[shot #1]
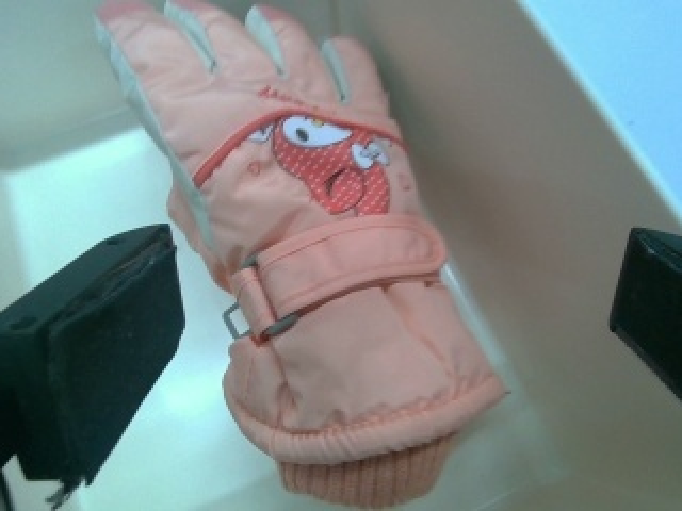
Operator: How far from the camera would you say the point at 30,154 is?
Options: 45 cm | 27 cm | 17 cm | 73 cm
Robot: 27 cm
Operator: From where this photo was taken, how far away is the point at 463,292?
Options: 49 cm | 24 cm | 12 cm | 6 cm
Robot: 24 cm
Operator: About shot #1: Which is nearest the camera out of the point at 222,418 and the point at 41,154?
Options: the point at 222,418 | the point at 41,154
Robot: the point at 222,418
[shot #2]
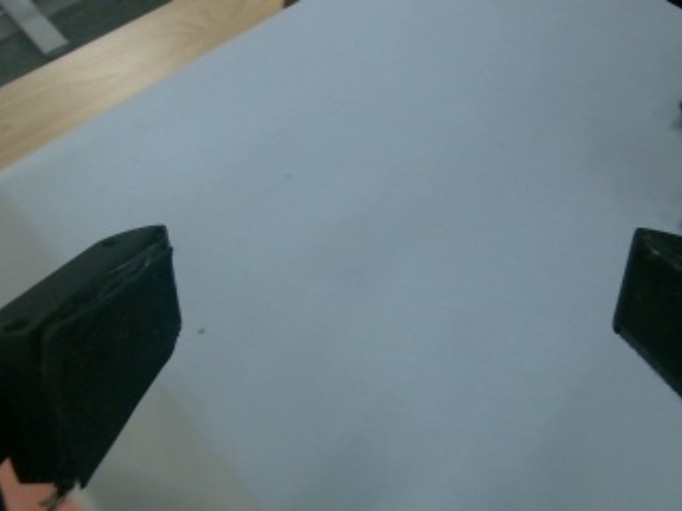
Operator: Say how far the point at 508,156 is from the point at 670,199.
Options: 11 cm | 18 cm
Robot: 11 cm
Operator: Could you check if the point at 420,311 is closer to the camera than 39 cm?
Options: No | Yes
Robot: Yes
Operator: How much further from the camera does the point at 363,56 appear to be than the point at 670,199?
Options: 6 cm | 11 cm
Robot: 6 cm
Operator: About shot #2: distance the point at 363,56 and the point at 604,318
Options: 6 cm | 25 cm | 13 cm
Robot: 25 cm
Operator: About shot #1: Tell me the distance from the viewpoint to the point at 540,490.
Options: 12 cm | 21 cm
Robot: 21 cm
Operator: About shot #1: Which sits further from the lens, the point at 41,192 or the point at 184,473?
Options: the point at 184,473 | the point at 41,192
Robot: the point at 41,192
